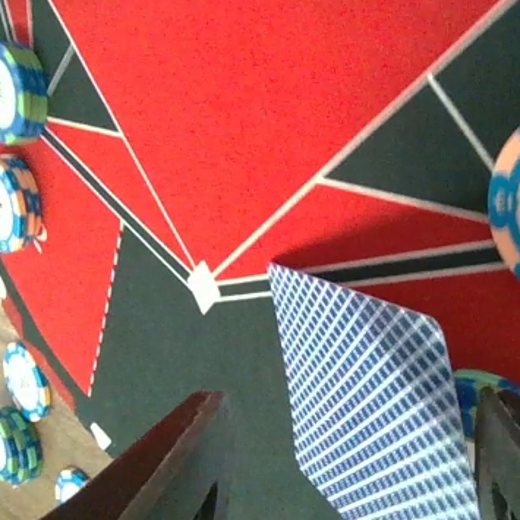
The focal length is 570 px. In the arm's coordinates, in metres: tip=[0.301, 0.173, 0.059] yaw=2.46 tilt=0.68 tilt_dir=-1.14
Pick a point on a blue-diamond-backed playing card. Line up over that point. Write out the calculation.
Blue-diamond-backed playing card: at (380, 446)
Going straight down, the gripper lands at: (429, 370)
Offset right in the image ≈ -0.015 m
Offset up in the image ≈ -0.025 m
Image right, in the arm's axes = (cos(yaw), sin(yaw)) = (cos(2.46), sin(2.46)) = (-0.777, 0.630)
Image up, in the arm's axes = (-sin(yaw), cos(yaw)) = (-0.630, -0.777)
Move = offset right * image right + offset up * image up = -0.015 * (-0.777, 0.630) + (-0.025) * (-0.630, -0.777) = (0.027, 0.010) m
New position = tip + move = (0.301, 0.173) + (0.027, 0.010) = (0.328, 0.183) m
Length of the move = sqrt(0.027^2 + 0.010^2) = 0.029 m
Already lined up (within 0.02 m)? 0.029 >= 0.02, so no
